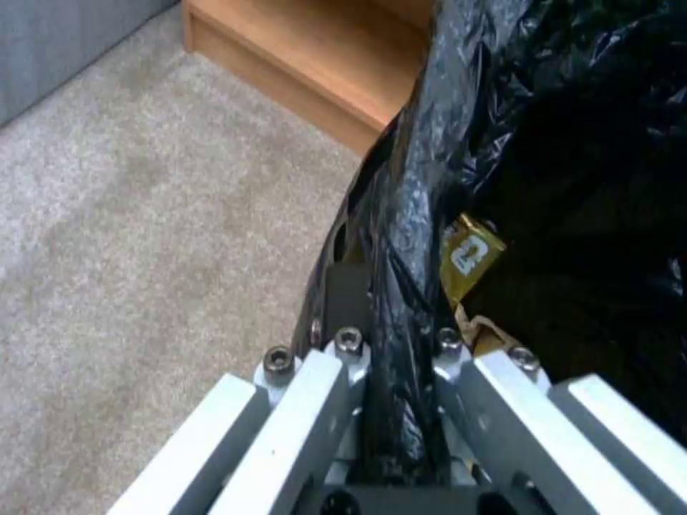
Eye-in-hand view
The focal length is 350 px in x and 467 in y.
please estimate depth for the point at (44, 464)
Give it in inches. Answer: 11.7 inches
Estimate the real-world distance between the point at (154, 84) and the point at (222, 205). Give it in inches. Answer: 8.4 inches
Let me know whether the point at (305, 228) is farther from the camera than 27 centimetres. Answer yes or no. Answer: Yes
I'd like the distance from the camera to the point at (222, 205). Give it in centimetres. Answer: 46.9 centimetres
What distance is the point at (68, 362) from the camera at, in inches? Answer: 13.3 inches
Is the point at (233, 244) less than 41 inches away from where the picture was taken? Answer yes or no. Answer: Yes
